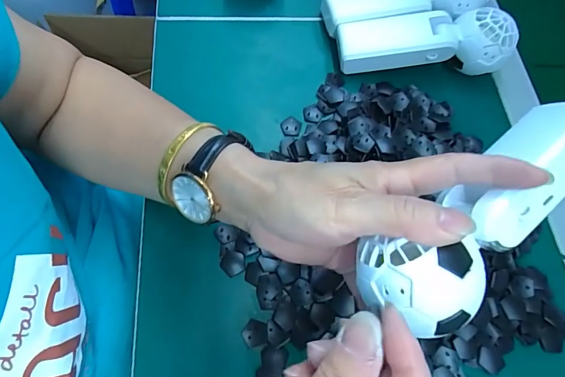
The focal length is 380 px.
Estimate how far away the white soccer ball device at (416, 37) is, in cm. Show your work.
Opposite edges: (336, 40), (518, 40)
Actual size ≈ 17.6 cm
Size in the image = 518 - 336 = 182 px
Depth = focal length · actual size / size in the image = 380 · 17.6 / 182 = 36.7 cm
